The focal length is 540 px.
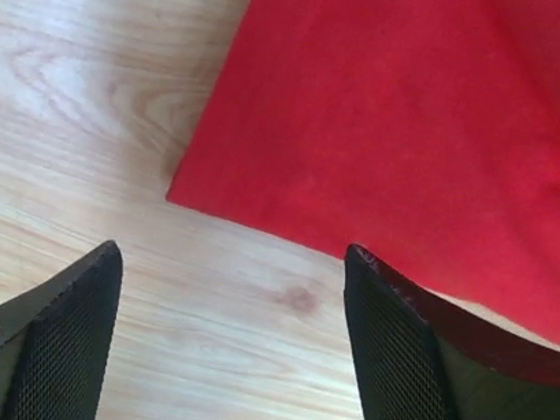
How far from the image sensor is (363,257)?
13.6 cm

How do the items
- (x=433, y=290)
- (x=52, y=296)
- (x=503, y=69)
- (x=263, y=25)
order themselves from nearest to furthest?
(x=52, y=296) → (x=263, y=25) → (x=503, y=69) → (x=433, y=290)

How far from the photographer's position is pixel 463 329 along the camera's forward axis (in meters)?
0.09

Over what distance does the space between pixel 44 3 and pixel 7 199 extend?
67 millimetres

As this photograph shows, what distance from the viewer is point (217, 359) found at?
0.22m

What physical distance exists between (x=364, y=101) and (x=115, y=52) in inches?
3.15

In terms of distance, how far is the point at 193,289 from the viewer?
203 millimetres

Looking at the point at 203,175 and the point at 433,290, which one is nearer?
the point at 203,175

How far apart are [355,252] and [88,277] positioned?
0.221 feet

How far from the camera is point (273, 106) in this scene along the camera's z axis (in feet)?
0.55

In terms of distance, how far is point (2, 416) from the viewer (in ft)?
0.24

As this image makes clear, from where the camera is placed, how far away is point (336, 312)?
0.714 ft

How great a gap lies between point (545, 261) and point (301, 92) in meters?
0.12

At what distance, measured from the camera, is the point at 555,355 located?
0.269 ft

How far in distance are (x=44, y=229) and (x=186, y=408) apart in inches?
4.01

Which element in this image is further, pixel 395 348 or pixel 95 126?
pixel 95 126

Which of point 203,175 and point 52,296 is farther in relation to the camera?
point 203,175

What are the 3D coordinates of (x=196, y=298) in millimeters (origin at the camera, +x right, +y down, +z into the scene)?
(-32, 34, 205)

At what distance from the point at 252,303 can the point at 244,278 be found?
0.040 ft

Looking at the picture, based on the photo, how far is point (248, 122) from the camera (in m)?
0.17

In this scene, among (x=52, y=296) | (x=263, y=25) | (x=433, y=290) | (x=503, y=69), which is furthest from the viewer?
(x=433, y=290)

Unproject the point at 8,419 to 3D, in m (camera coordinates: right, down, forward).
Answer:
(-0.039, 0.030, 0.074)

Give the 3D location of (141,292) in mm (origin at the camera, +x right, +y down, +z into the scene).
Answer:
(-52, 31, 200)
